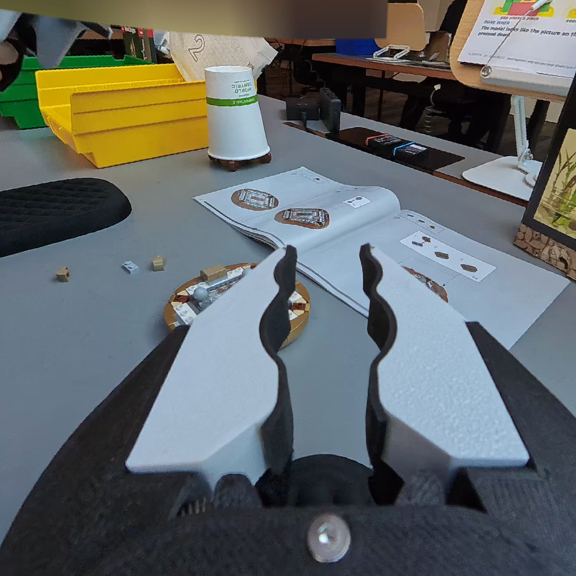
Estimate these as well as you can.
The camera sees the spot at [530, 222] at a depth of 13.2 inches.
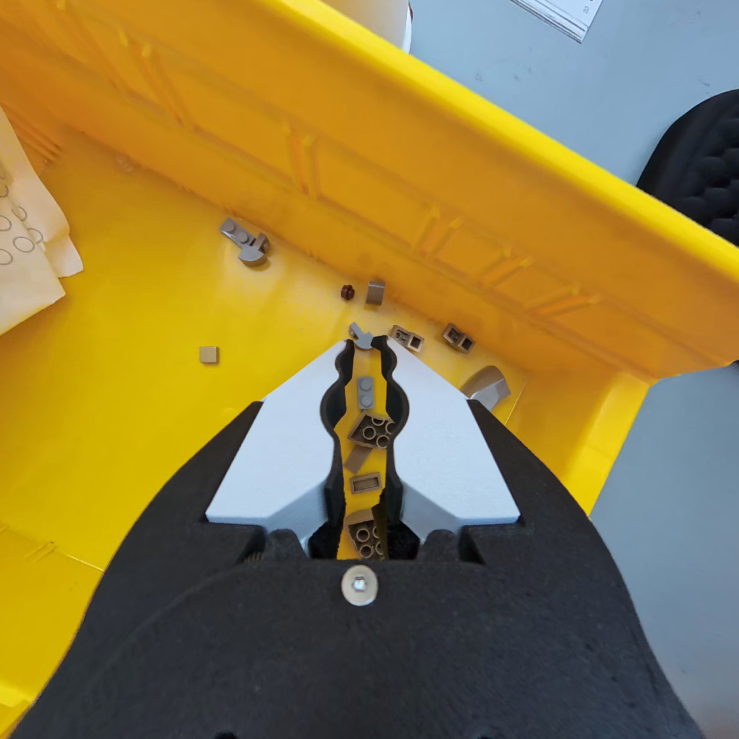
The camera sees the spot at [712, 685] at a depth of 7.0 inches.
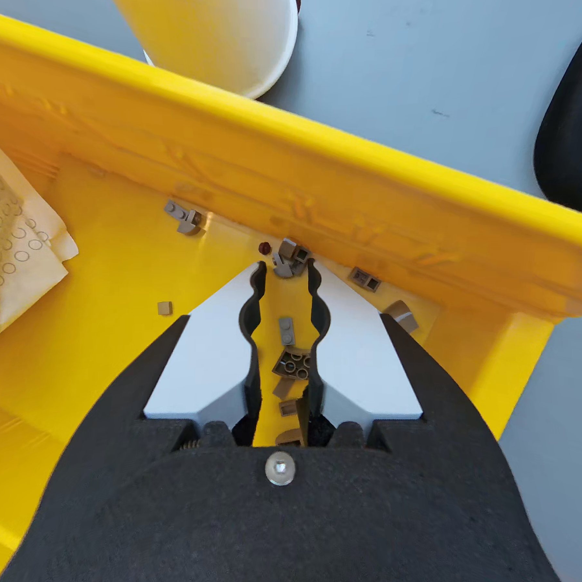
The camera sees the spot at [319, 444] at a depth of 5.9 inches.
